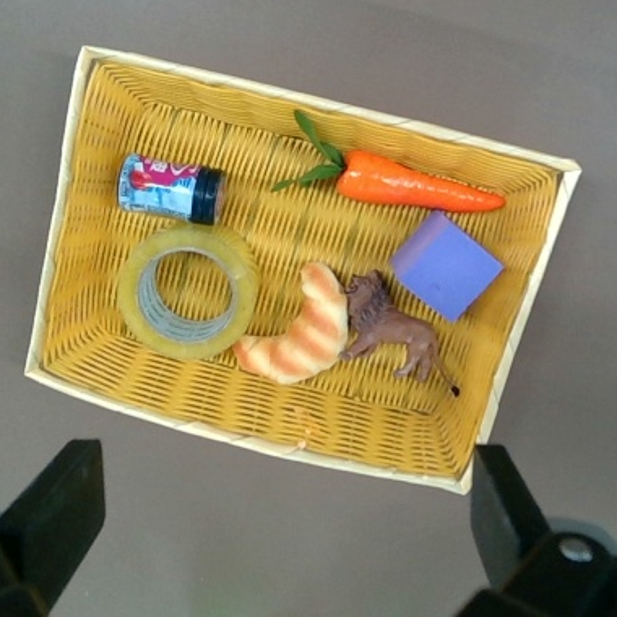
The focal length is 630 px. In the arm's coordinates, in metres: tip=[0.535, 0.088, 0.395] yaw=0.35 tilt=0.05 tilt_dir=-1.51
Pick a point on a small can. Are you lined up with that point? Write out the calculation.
Small can: pixel (163, 187)
Going straight down, the gripper lands at: (325, 223)
Offset right in the image ≈ -0.128 m
Offset up in the image ≈ 0.037 m
Image right, in the arm's axes = (cos(yaw), sin(yaw)) = (cos(0.35), sin(0.35)) = (0.939, 0.343)
Image up, in the arm's axes = (-sin(yaw), cos(yaw)) = (-0.343, 0.939)
Move = offset right × image right + offset up × image up = -0.128 × (0.939, 0.343) + 0.037 × (-0.343, 0.939) = (-0.133, -0.009) m
New position = tip + move = (0.535, 0.088) + (-0.133, -0.009) = (0.402, 0.079) m
Distance to move = √((-0.133)² + (-0.009)²) = 0.133 m
Lined up (within 0.02 m)? 0.133 ≥ 0.02, so no
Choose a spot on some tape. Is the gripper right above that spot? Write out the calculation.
Tape: pixel (177, 336)
Going straight down, the gripper lands at: (325, 223)
Offset right in the image ≈ -0.124 m
Offset up in the image ≈ -0.088 m
Image right, in the arm's axes = (cos(yaw), sin(yaw)) = (cos(0.35), sin(0.35)) = (0.939, 0.343)
Image up, in the arm's axes = (-sin(yaw), cos(yaw)) = (-0.343, 0.939)
Move = offset right × image right + offset up × image up = -0.124 × (0.939, 0.343) + (-0.088) × (-0.343, 0.939) = (-0.086, -0.125) m
New position = tip + move = (0.535, 0.088) + (-0.086, -0.125) = (0.449, -0.037) m
Distance to move = √((-0.086)² + (-0.125)²) = 0.152 m
Lined up (within 0.02 m)? 0.152 ≥ 0.02, so no
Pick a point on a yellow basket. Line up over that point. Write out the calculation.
Yellow basket: pixel (366, 421)
Going straight down, the gripper lands at: (325, 223)
Offset right in the image ≈ 0.034 m
Offset up in the image ≈ -0.175 m
Image right, in the arm's axes = (cos(yaw), sin(yaw)) = (cos(0.35), sin(0.35)) = (0.939, 0.343)
Image up, in the arm's axes = (-sin(yaw), cos(yaw)) = (-0.343, 0.939)
Move = offset right × image right + offset up × image up = 0.034 × (0.939, 0.343) + (-0.175) × (-0.343, 0.939) = (0.092, -0.153) m
New position = tip + move = (0.535, 0.088) + (0.092, -0.153) = (0.627, -0.065) m
Distance to move = √(0.092² + (-0.153)²) = 0.179 m
Lined up already (within 0.02 m)? 0.179 ≥ 0.02, so no
